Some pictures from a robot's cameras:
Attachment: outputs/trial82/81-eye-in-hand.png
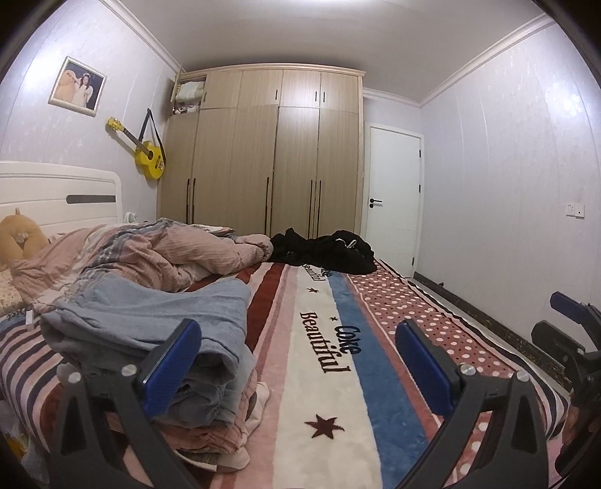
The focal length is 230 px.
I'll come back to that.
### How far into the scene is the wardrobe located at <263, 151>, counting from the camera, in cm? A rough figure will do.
208 centimetres

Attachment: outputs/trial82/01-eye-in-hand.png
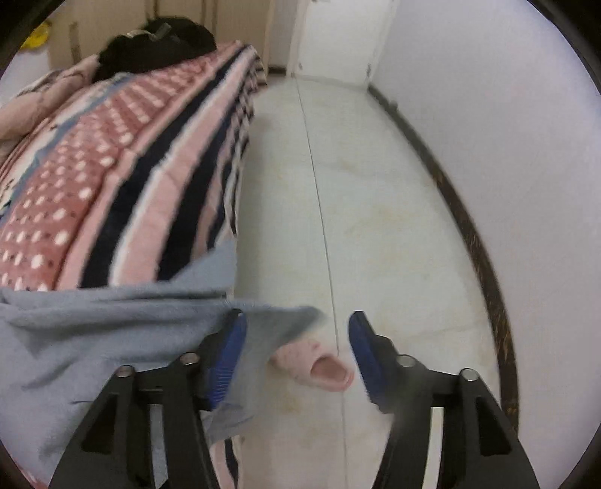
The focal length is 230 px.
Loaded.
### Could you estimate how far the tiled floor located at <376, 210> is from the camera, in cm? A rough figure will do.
96 centimetres

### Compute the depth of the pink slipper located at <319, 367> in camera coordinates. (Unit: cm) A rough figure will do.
59 centimetres

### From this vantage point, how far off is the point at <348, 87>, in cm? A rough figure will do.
185 centimetres

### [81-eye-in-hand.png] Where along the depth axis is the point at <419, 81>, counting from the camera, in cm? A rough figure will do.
194 centimetres

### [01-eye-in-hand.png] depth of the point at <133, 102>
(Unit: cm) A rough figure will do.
30 centimetres

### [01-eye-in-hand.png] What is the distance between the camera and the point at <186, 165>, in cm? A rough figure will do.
23 centimetres

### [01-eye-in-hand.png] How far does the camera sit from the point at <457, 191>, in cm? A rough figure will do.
102 centimetres

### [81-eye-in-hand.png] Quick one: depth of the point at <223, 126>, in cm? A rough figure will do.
203 centimetres

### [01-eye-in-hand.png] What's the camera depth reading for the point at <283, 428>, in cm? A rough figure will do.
52 centimetres

